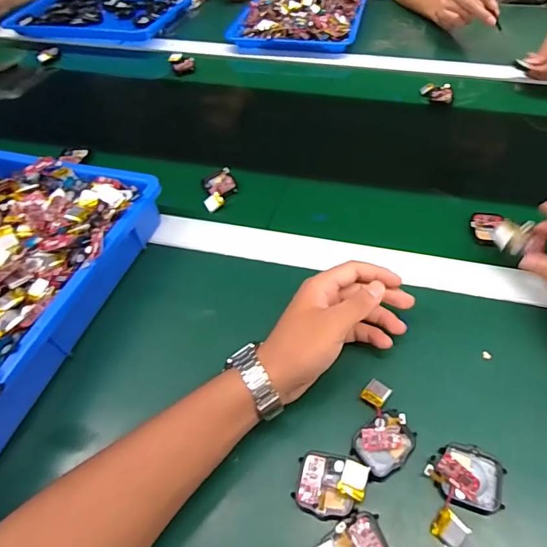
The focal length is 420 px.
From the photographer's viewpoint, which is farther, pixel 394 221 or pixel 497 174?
pixel 497 174

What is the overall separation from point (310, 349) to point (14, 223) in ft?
1.102

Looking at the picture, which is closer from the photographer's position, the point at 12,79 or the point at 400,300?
the point at 400,300

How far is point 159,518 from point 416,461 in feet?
0.606

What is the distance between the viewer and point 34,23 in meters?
0.843

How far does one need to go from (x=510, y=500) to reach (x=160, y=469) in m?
0.247

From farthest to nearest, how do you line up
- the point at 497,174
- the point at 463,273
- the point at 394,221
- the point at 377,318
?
1. the point at 497,174
2. the point at 394,221
3. the point at 463,273
4. the point at 377,318

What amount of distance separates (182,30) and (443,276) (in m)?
0.733

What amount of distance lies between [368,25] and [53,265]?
0.673 metres

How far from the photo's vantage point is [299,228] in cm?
50.7

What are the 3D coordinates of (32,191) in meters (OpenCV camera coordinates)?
(-0.248, -0.094, 0.487)

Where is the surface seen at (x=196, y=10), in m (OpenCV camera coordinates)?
(-0.164, -0.572, 0.859)

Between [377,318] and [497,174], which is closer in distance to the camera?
[377,318]

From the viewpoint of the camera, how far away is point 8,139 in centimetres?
122.2

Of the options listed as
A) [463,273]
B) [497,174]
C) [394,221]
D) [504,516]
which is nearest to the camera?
[504,516]

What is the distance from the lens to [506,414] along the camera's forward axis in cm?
34.7

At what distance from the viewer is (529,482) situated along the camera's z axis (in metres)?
0.322

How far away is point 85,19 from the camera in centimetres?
84.5

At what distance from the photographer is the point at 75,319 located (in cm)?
43.3

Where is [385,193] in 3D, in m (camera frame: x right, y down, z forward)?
(0.164, -0.117, 0.575)

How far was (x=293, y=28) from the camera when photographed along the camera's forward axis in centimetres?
70.0

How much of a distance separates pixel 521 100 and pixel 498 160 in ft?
0.932

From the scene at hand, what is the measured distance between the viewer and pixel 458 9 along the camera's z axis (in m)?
0.622
